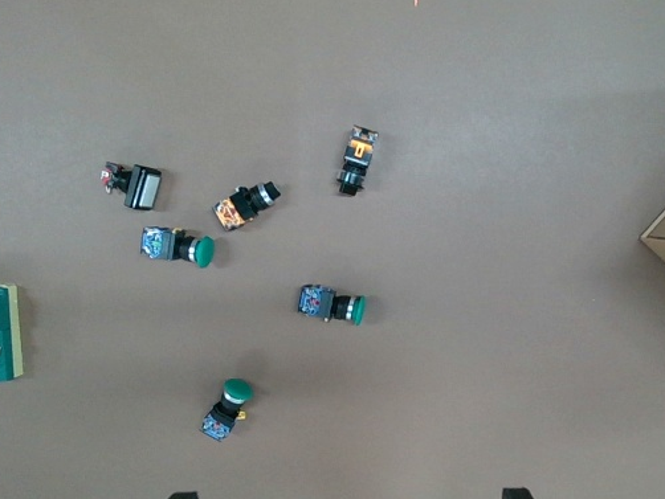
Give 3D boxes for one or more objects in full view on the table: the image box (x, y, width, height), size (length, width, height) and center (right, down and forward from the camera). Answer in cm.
- black and silver component: [101, 163, 61, 47]; [6.7, 4.9, 3.2]; [-23.6, -7.2, 64.5] cm
- blue motor with green cap: [140, 226, 75, 43]; [8.3, 4.0, 3.1]; [-18.3, -0.4, 64.5] cm
- blue motor with green cap: [298, 285, 68, 41]; [8.0, 3.8, 3.1]; [0.1, 6.5, 63.2] cm
- blue motor with green cap: [201, 379, 52, 62]; [8.2, 4.2, 3.4]; [-13.1, 20.4, 65.6] cm

